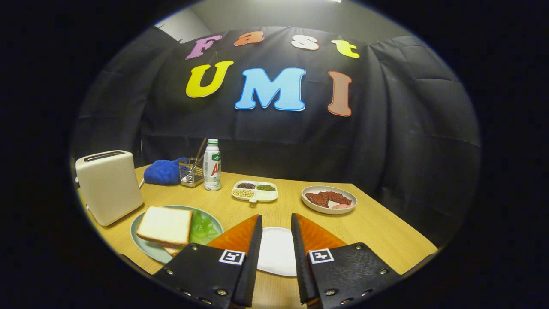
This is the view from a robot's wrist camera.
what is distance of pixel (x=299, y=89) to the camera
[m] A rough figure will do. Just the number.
0.61
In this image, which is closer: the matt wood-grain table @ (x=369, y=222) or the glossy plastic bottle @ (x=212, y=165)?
matt wood-grain table
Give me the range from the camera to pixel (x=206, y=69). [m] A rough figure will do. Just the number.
0.61
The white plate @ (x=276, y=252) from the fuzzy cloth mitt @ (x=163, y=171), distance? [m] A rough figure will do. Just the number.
0.51
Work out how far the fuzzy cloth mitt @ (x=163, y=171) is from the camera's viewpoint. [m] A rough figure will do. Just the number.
0.41
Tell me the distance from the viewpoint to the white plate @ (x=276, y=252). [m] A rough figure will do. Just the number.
0.20
